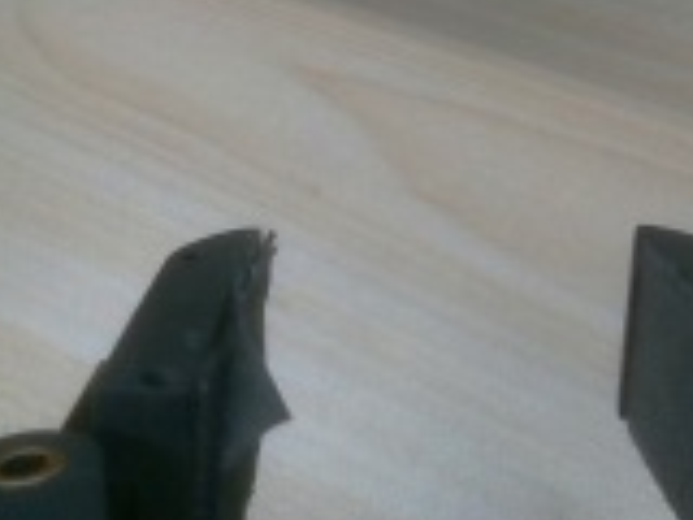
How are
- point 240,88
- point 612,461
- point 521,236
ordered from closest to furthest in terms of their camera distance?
point 612,461
point 521,236
point 240,88

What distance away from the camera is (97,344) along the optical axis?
0.156 meters

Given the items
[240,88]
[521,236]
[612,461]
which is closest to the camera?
[612,461]

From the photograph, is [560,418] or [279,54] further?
[279,54]

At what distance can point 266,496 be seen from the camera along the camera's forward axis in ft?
0.463

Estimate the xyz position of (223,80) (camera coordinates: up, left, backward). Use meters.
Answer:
(0.035, 0.024, -0.183)

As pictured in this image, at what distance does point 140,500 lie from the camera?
0.228ft

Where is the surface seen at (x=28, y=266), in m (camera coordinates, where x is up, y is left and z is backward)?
(-0.001, 0.055, -0.165)

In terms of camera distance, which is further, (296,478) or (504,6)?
(504,6)

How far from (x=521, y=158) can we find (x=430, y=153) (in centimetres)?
1.6

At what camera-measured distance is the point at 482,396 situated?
0.146 m

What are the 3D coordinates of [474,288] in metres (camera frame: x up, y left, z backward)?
(-0.005, -0.021, -0.155)

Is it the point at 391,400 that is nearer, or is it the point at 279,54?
the point at 391,400

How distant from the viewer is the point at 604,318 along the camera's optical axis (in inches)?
5.91

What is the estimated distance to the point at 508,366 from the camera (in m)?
0.148

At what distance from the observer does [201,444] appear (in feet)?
0.229

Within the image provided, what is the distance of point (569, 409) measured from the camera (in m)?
0.143

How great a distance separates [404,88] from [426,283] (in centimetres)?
4.2

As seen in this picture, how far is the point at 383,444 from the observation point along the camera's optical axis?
143mm

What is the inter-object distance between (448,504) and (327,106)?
0.255 ft

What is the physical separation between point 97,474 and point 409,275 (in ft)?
0.319

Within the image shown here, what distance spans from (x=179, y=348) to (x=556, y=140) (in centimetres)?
11.0
